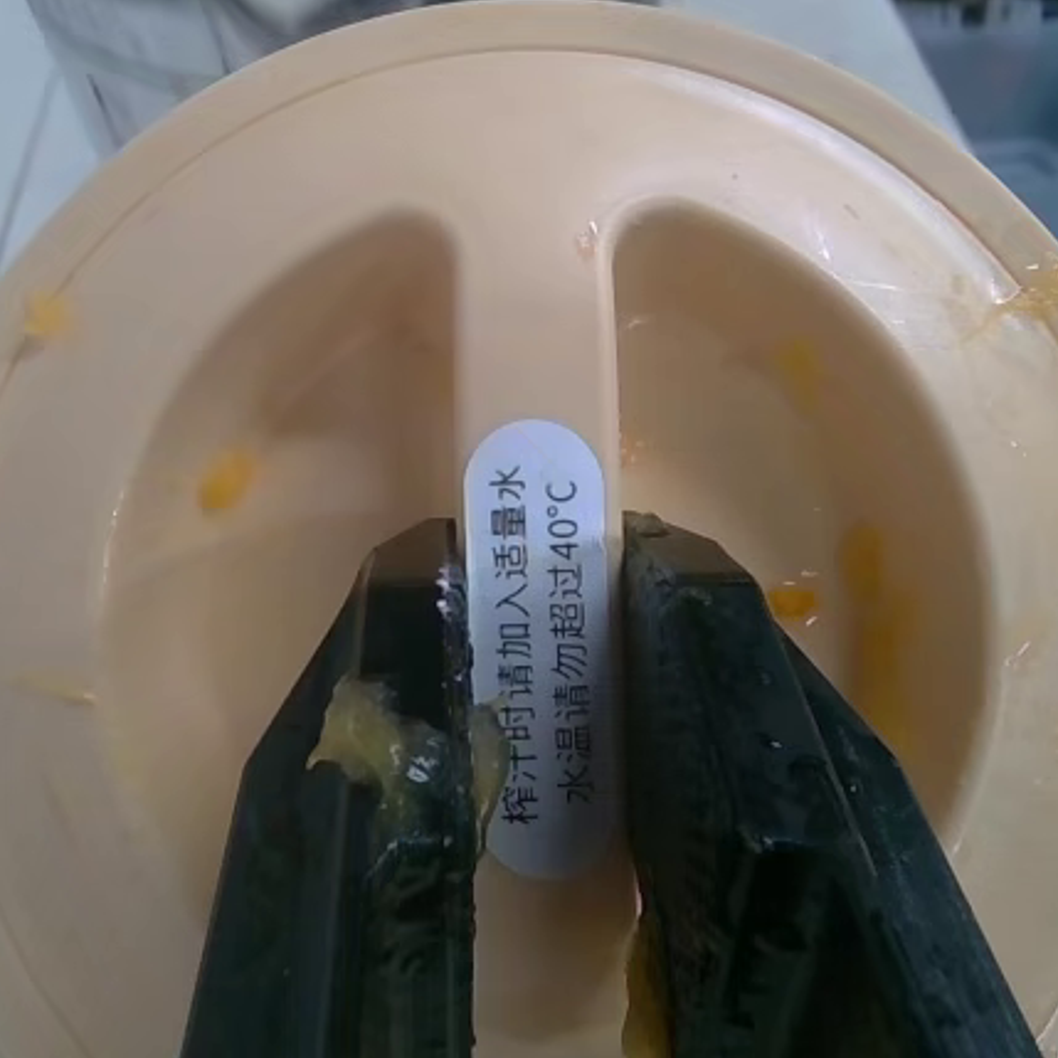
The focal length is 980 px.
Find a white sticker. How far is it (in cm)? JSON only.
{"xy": [533, 482], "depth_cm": 9.0}
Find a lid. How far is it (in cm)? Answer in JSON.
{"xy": [639, 228], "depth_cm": 10.7}
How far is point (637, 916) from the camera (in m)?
0.083
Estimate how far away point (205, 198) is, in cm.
11.0
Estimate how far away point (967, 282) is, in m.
0.106
